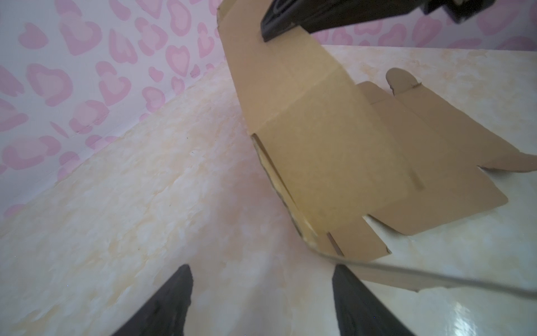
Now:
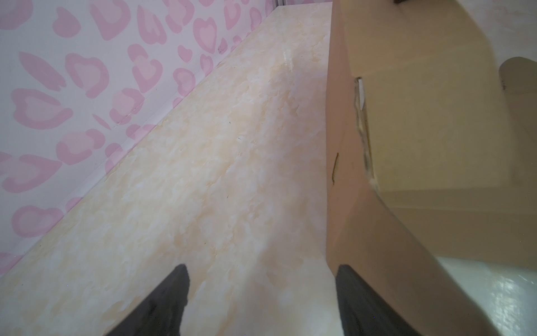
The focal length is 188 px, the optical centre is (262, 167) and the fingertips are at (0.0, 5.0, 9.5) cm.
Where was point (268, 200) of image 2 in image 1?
[206, 209]
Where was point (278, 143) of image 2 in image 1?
[225, 158]
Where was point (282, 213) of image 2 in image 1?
[216, 221]
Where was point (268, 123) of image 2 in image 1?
[221, 140]
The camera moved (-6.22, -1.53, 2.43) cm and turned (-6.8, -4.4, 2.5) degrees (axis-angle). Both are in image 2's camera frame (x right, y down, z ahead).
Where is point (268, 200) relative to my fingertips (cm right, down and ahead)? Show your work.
Same point in image 1: (206, 209)
Lens distortion: small
With the camera's turn undone = (206, 209) rotated by (6.8, 4.4, -2.5) degrees = (224, 187)
Shift in x = 224 - 268 = -44 px
Pixels from centre = 224 - 262 = -38 px
Depth = (focal length * move right - pixels from centre * move ahead) / shift = (188 * (-6.22) - (-38) * 2.43) / (-44) = (-1169.36 - (-92.34)) / (-44) = -1077.02 / (-44) = 24.5 cm
Right of the camera ≈ 0.7 cm
Down from the camera ≈ 4.1 cm
From the fingertips = (right, down, depth) - fingertips = (0.7, 4.1, 24.5) - (0.0, 5.0, 9.5) = (0.7, -0.9, 15.0) cm
Between the fingers? no
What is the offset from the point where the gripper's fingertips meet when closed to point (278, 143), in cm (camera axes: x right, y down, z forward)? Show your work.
Same point in image 1: (225, 158)
Lens distortion: small
With the camera's turn undone = (225, 158) rotated by (6.8, 4.4, -2.5) degrees = (239, 137)
Shift in x = 239 - 278 = -39 px
Pixels from centre = 239 - 262 = -23 px
Depth = (focal length * move right - pixels from centre * move ahead) / shift = (188 * (-6.22) - (-23) * 2.43) / (-39) = (-1169.36 - (-55.89)) / (-39) = -1113.47 / (-39) = 28.6 cm
Right of the camera ≈ 2.4 cm
Down from the camera ≈ -3.4 cm
From the fingertips = (right, down, depth) - fingertips = (2.4, -3.4, 28.6) - (0.0, 5.0, 9.5) = (2.4, -8.4, 19.1) cm
Between the fingers? no
